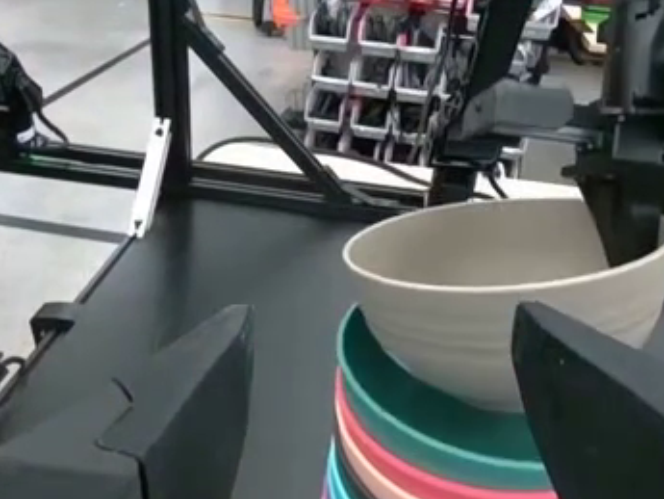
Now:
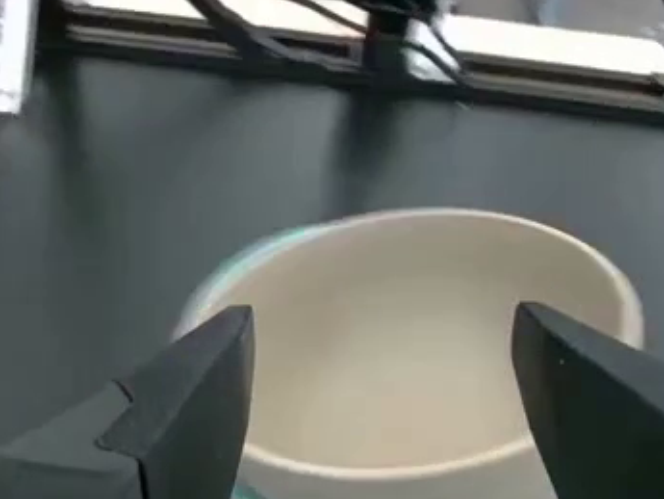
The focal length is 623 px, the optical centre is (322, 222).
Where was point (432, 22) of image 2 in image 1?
[493, 178]
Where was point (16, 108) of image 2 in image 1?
[141, 233]
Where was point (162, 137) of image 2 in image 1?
[261, 260]
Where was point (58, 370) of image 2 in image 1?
hidden
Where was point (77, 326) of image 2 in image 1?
hidden
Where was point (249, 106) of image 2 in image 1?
[333, 240]
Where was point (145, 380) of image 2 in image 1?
on the gripper
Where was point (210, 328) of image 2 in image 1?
on the gripper
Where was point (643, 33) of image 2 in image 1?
out of view
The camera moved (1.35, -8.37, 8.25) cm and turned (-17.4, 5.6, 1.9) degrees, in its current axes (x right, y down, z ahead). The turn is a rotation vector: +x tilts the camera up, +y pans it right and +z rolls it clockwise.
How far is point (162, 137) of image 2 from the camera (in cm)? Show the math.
In image 1: (261, 260)
Lens distortion: small
Without the rotation = (261, 260) rotated by (17.4, -5.6, -1.9) degrees = (194, 70)
Disparity in y = 70 - 137 = -67 px
Pixels from centre = 70 - 222 = -152 px
Depth = (focal length * move down - pixels from centre * move ahead) / disparity = (623 * (-8.37) - (-152) * 8.25) / (-67) = (-5214.51 - (-1254)) / (-67) = -3960.51 / (-67) = 59.1 cm
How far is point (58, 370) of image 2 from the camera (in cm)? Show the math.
In image 1: hidden, so can't triangulate
Depth by eye ~ 42.2 cm
